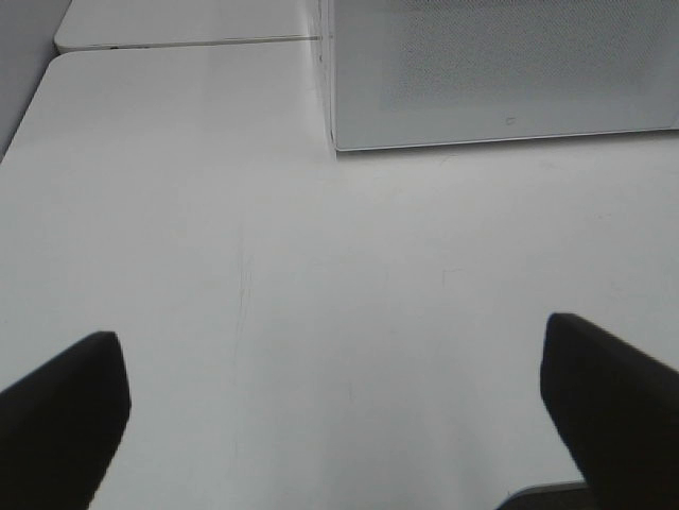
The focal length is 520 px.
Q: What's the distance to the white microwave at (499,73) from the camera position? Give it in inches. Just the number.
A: 18.4
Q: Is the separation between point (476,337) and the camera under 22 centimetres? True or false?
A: false
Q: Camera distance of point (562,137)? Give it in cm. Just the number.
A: 54.0
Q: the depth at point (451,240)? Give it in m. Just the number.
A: 0.457
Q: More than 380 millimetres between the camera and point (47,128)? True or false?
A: true
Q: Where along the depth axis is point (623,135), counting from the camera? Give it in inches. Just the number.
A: 21.3
